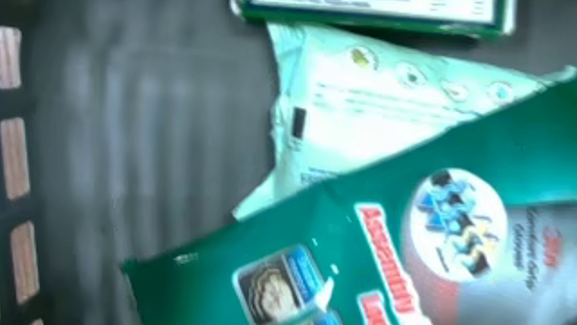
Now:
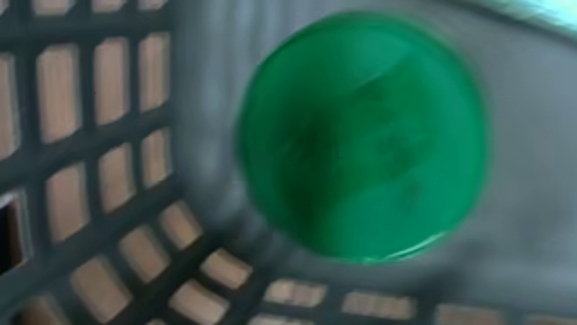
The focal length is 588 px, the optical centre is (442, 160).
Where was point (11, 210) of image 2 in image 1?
out of view
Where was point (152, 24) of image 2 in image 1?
[28, 312]
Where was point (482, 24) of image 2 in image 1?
hidden
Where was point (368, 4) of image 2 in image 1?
hidden
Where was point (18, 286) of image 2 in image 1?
out of view
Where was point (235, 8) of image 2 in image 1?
[111, 265]
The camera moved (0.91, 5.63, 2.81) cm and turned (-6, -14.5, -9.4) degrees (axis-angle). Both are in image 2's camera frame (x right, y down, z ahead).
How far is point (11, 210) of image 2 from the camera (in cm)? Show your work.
Match in image 1: out of view, so can't triangulate
Depth ≈ 15.2 cm
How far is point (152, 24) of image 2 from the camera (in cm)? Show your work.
Match in image 1: (28, 312)
Lens distortion: small
Corrected for the turn = (28, 312) rotated by (6, 14.5, 9.4) degrees = (213, 184)
Disparity in y = 184 - 24 = 160 px
Pixels from centre = 184 - 160 = 24 px
Depth = (focal length * move down - pixels from centre * move ahead) / disparity = (588 * 5.63 - 24 * 2.81) / 160 = (3310.44 - 67.44) / 160 = 3243 / 160 = 20.3 cm
